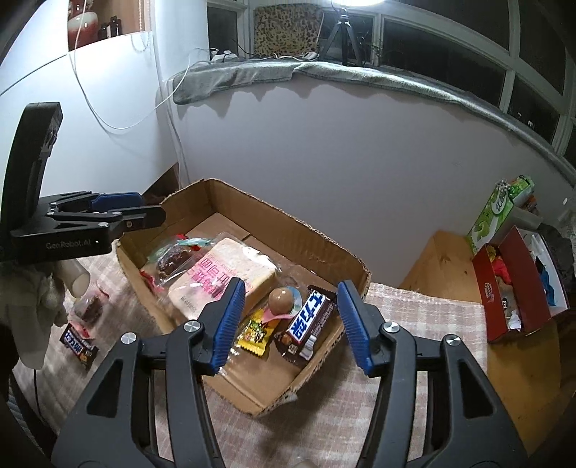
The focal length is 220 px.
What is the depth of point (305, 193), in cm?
70.0
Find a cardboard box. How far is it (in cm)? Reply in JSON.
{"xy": [207, 208], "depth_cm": 32.4}
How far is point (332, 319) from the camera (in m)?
0.209
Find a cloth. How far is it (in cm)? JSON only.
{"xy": [328, 410], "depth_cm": 15.3}
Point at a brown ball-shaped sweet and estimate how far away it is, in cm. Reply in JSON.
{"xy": [280, 299], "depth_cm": 20.9}
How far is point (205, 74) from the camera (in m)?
0.497
